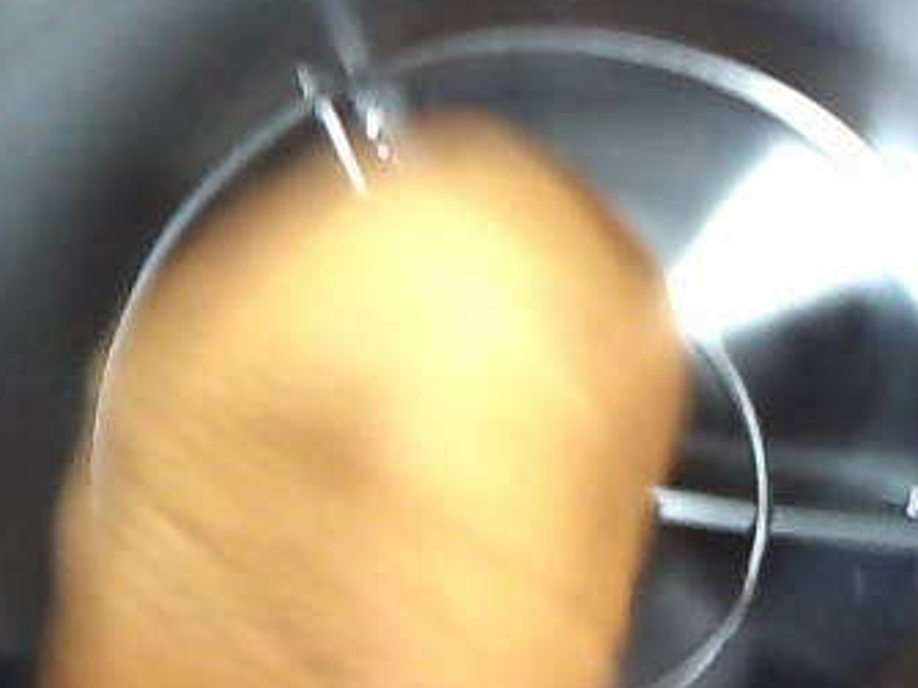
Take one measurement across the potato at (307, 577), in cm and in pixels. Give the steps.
True size: about 4.9 cm
Edges: (61, 518), (618, 653)
Size in pixels = sqrt((618 - 61)^2 + (653 - 518)^2) = 573 px
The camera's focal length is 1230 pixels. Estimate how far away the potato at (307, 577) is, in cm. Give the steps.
Distance from the camera = focal length * true size / size in pixels = 1230 * 4.9 / 573 = 10.5 cm
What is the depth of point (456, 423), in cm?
10.0
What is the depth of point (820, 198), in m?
0.142
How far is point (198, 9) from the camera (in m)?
0.132
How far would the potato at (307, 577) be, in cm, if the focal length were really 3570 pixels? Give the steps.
Distance from the camera = focal length * true size / size in pixels = 3570 * 4.9 / 573 = 30.5 cm
